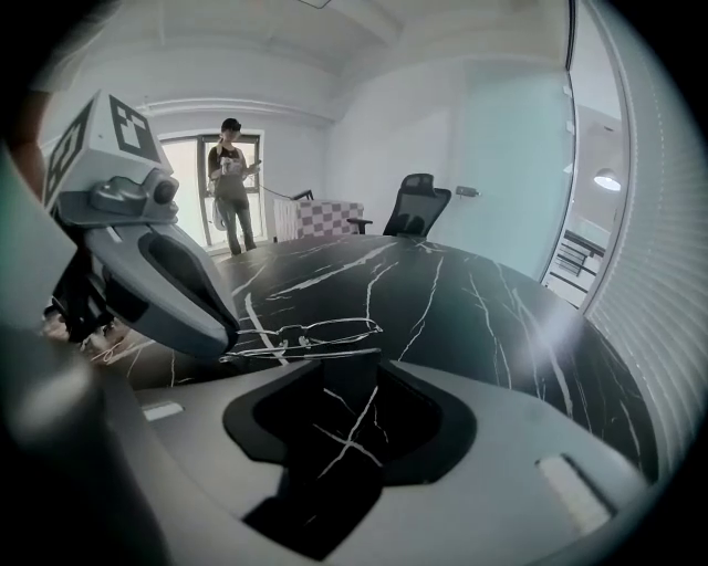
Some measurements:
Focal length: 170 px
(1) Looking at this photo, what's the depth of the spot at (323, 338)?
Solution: 0.15 metres
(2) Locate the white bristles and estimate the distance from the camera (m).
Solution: not in the image
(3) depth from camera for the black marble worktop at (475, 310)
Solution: 0.20 metres
